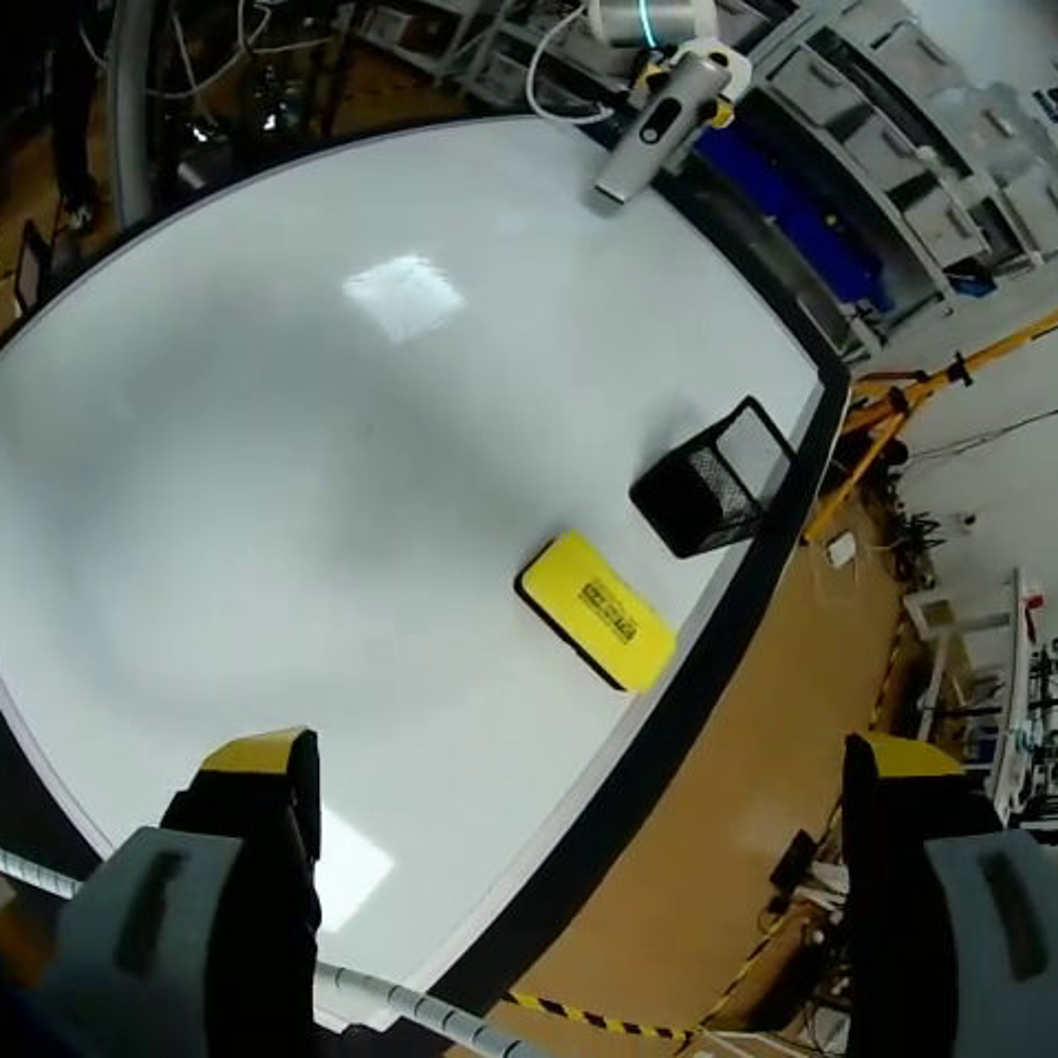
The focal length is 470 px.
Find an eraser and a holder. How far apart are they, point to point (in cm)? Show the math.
Eraser: at (598, 609), depth: about 28.8 cm
Holder: at (713, 479), depth: about 29.0 cm
Difference across the image: about 11.1 cm
Depth difference = 29.0 - 28.8 = 0.2 cm
Total distance = sqrt(difference across the image^2 + depth difference^2) = sqrt(11.1^2 + 0.2^2) = 11.1 cm
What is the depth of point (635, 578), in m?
0.339
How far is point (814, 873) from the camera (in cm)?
129.4
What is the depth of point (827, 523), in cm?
184.0
